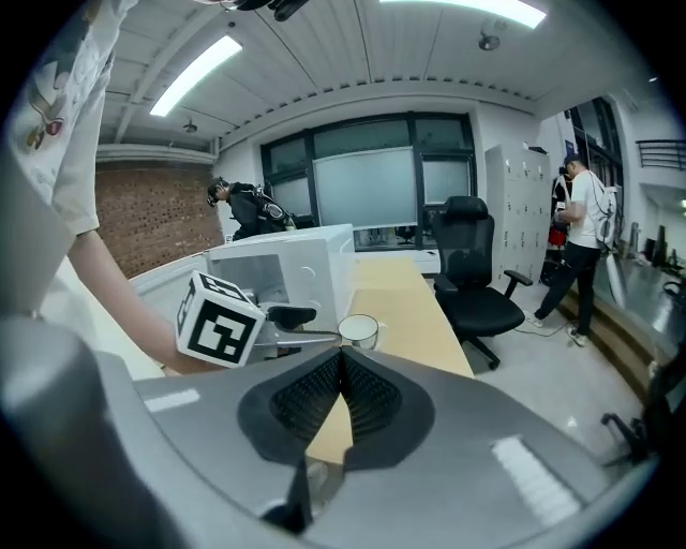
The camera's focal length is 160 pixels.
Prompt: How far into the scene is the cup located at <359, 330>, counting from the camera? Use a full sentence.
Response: The distance between the camera and the cup located at <359, 330> comes out to 0.29 m.

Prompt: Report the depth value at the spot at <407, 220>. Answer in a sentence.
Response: Seen from the camera, the spot at <407, 220> lies at a depth of 2.17 m.

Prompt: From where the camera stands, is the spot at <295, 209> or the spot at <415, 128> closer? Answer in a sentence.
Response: Comparing how far the spot at <295, 209> and the spot at <415, 128> are from the camera, the nearer is the spot at <415, 128>.

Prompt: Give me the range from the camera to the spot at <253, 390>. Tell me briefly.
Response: The spot at <253, 390> is at a depth of 0.05 m.

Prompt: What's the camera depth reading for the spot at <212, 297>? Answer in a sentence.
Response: Seen from the camera, the spot at <212, 297> lies at a depth of 0.12 m.

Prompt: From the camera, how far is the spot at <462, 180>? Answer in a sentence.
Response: From the lens, the spot at <462, 180> is about 1.74 m away.

